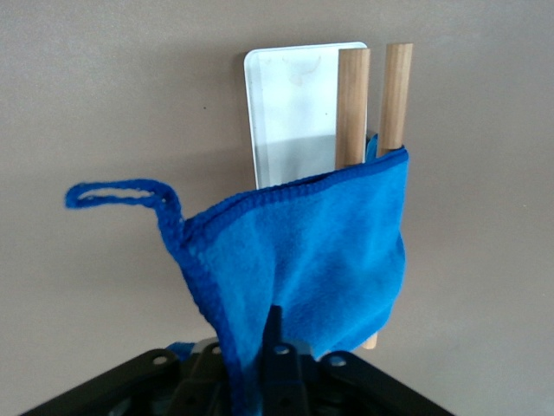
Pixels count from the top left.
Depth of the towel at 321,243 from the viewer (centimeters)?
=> 19.7 centimeters.
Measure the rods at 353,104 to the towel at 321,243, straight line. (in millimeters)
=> 79 millimeters.
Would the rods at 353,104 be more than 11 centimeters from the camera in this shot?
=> Yes.
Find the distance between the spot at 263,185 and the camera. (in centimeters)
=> 31.6 centimeters.
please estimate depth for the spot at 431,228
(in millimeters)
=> 391 millimeters.
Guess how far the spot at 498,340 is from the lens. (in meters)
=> 0.510 meters.
